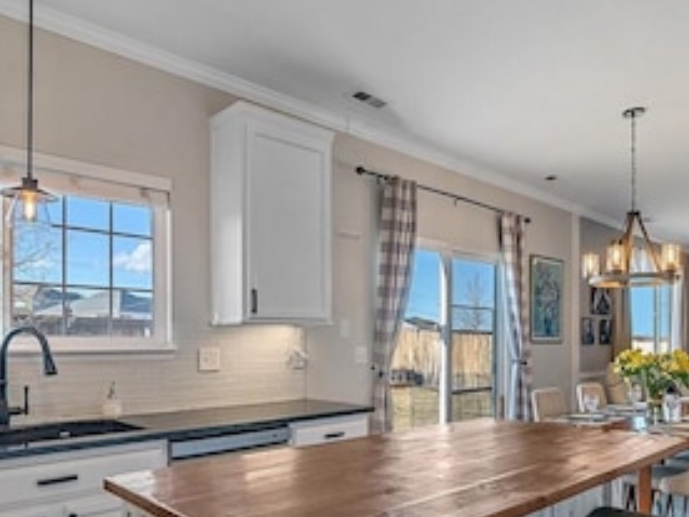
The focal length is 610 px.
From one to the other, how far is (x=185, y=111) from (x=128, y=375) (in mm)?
1377

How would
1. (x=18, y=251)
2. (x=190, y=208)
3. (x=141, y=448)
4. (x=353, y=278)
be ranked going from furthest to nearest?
(x=353, y=278) → (x=190, y=208) → (x=18, y=251) → (x=141, y=448)

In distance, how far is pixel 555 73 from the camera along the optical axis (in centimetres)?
339

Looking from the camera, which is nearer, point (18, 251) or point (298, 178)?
point (18, 251)

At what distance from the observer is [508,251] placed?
520 centimetres

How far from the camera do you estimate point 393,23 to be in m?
2.91

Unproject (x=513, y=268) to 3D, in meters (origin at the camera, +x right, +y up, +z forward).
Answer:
(1.44, -0.12, 5.21)

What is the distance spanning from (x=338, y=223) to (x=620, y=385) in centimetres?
350

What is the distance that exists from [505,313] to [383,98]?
237cm

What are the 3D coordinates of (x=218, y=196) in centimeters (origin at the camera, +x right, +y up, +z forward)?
(-65, 30, 328)

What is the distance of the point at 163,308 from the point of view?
3076 mm

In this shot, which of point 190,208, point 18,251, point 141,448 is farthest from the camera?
point 190,208

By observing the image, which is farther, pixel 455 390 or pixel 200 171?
pixel 455 390

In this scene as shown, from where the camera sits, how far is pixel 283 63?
130 inches

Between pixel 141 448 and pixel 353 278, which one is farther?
pixel 353 278

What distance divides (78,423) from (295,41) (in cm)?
203

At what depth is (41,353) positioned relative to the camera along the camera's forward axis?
2.62 meters

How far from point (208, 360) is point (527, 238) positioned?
349 cm

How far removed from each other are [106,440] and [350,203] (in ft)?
7.55

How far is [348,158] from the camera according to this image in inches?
160

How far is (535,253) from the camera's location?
5.69 m

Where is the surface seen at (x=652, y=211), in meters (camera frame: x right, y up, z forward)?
(3.31, 0.46, 6.60)

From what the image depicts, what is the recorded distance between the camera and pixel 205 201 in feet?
10.8
